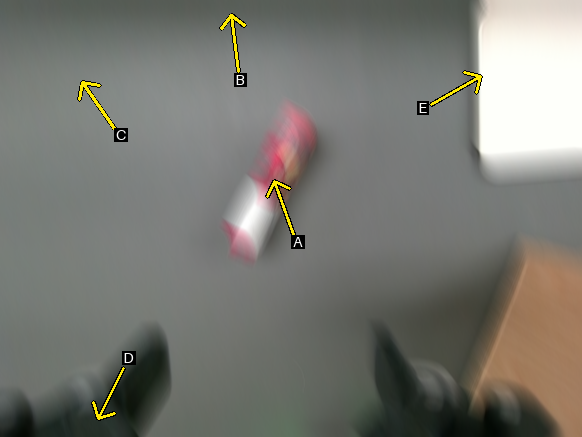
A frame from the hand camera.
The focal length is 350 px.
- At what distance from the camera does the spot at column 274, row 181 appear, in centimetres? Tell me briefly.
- It's 49.3 centimetres away.
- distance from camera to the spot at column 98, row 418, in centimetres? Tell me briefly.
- 9.1 centimetres or so.
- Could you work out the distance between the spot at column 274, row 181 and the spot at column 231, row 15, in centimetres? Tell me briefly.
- Close to 28.9 centimetres.
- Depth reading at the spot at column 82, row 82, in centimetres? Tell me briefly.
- The camera is 57.7 centimetres from the spot at column 82, row 82.
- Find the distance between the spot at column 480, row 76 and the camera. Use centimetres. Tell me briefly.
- It's about 56.2 centimetres away.
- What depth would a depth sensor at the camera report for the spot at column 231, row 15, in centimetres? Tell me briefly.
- I'd say 55.7 centimetres.
